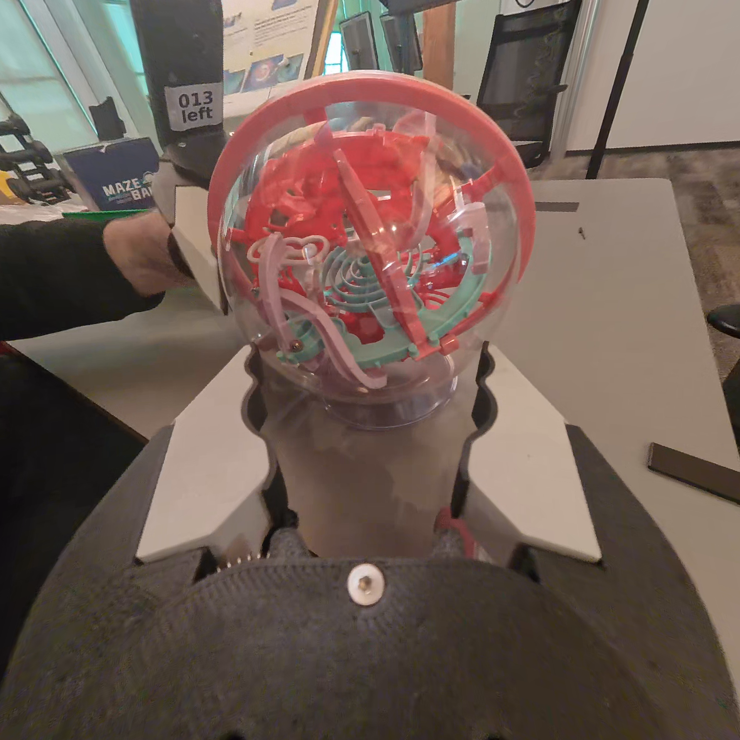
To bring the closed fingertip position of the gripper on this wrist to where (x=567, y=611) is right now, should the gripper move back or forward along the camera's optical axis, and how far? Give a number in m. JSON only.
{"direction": "back", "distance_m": 0.106}

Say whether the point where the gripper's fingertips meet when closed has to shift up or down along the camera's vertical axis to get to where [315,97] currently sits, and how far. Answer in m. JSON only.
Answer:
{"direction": "up", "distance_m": 0.082}

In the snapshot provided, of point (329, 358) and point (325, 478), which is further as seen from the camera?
point (325, 478)

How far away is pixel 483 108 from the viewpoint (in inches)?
74.59

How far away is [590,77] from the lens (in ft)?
10.36

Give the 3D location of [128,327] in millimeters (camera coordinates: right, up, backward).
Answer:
(-296, 53, -380)

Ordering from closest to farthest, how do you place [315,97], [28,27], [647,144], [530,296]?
[315,97]
[530,296]
[647,144]
[28,27]

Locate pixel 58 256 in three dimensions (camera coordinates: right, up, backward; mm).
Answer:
(-264, 96, -263)

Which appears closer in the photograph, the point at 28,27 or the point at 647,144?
the point at 647,144

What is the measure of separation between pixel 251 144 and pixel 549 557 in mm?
161

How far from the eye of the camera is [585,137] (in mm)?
3456

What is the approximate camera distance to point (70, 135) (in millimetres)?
4021

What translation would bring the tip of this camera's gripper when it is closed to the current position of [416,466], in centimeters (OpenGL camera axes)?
(2.8, -7.4, -3.7)

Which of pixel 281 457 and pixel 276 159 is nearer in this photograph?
pixel 276 159

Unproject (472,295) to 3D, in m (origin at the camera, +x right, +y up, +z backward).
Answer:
(0.040, 0.029, -0.121)

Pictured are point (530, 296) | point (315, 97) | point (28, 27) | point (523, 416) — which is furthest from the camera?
point (28, 27)

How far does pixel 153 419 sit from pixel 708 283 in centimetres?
217.7

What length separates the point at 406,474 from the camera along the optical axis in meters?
0.19

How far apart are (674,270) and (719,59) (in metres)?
4.52

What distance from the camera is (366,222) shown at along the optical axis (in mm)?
111

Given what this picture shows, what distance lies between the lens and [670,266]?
12.54 inches

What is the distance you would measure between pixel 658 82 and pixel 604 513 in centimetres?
485.0

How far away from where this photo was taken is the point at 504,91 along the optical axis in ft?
5.96

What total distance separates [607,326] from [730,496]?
15.1 centimetres

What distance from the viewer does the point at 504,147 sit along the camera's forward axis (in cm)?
11.6

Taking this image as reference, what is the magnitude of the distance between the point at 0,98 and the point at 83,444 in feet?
19.60

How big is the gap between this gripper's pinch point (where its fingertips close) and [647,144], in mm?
4873
